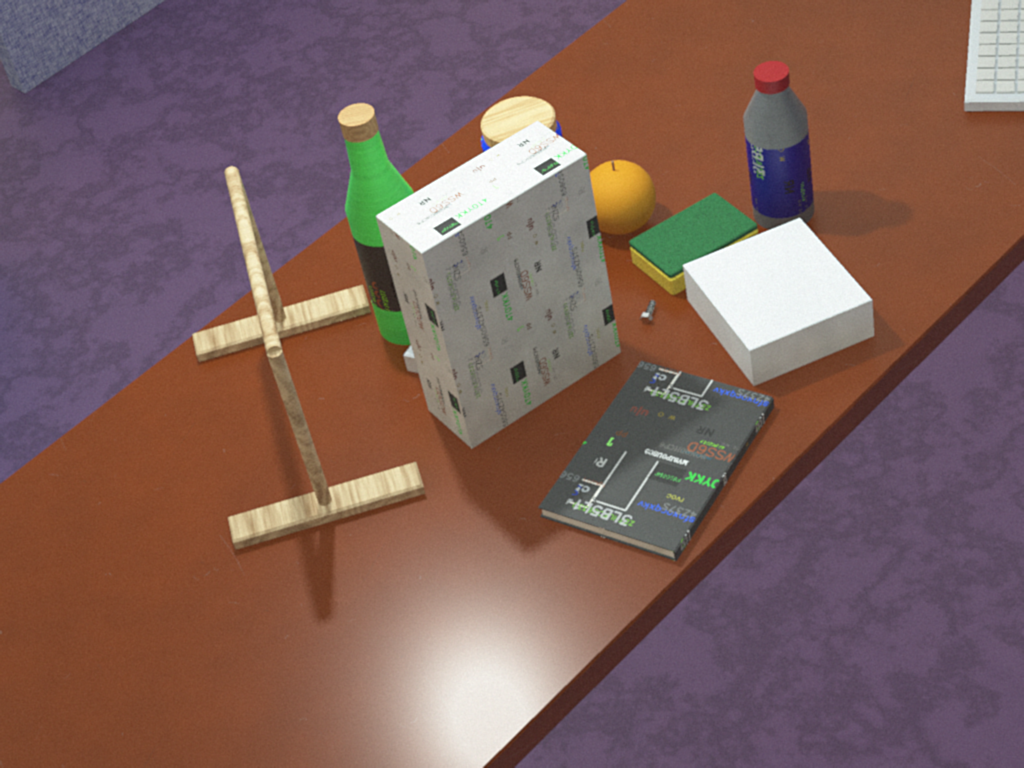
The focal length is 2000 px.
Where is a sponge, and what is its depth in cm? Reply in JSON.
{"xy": [689, 239], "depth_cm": 176.3}
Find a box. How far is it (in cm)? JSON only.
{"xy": [502, 282], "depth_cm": 158.0}
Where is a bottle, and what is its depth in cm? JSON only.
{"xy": [778, 150], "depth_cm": 172.8}
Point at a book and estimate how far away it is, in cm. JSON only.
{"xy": [657, 459], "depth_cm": 160.1}
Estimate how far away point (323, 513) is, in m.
1.619
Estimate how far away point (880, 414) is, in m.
2.733
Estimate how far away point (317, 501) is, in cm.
162.9
